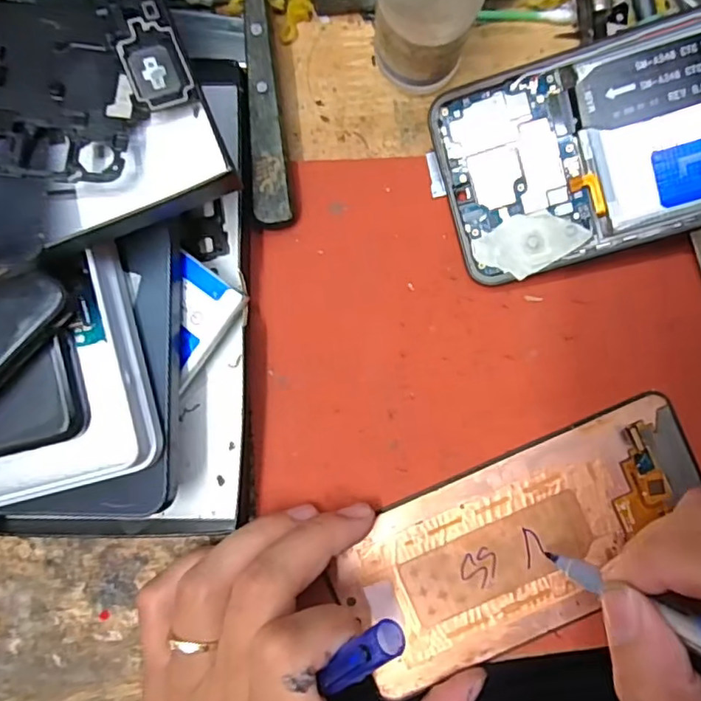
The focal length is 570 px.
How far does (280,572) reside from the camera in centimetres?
19.5

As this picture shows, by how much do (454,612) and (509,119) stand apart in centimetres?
19.6

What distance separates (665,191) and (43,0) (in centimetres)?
22.5

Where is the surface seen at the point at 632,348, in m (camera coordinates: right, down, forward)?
(0.117, -0.001, 0.224)

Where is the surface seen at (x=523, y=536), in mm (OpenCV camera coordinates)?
(71, 76, 224)

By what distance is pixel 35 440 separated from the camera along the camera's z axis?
0.217 meters

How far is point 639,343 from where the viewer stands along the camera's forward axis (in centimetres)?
22.4

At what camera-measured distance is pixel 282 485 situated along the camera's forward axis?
0.236 m

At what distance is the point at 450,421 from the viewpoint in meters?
0.230

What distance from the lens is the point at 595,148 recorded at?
21.0 centimetres

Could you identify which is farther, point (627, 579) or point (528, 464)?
point (528, 464)

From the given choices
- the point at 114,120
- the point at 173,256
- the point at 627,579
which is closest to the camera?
the point at 627,579

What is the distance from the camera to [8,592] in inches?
9.74

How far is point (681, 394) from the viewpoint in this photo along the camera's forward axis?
22.1cm

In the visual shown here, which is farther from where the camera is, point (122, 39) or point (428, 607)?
point (428, 607)

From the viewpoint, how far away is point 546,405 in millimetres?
227

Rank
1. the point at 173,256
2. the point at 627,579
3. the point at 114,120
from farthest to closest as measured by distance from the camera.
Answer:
the point at 173,256, the point at 114,120, the point at 627,579

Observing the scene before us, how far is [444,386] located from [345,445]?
4.7cm

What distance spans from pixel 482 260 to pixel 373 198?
51 mm

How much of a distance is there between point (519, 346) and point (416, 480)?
0.226 ft

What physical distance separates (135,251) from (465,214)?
0.411 ft

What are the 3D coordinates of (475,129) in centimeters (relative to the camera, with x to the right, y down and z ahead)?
(4.9, -8.5, 22.1)

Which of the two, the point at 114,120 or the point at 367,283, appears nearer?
the point at 114,120
